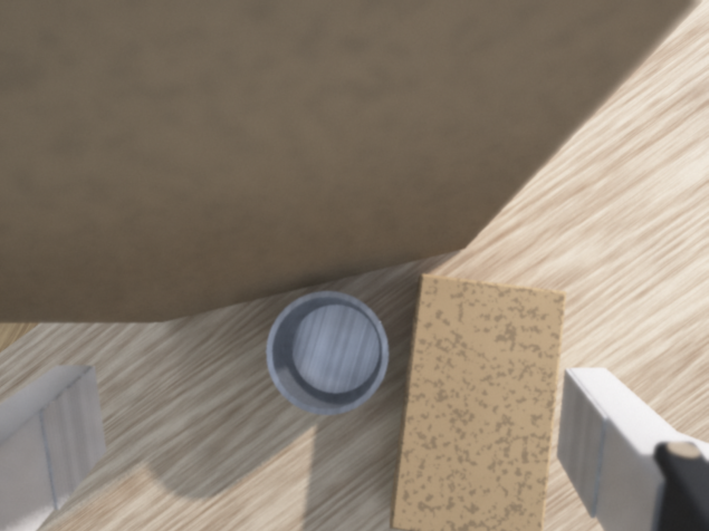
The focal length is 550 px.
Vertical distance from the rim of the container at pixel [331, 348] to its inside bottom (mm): 22
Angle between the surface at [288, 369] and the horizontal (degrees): 85
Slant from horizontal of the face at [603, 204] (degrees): 0
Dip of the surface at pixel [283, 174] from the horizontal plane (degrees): 90
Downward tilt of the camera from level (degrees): 83
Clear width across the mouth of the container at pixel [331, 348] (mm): 31
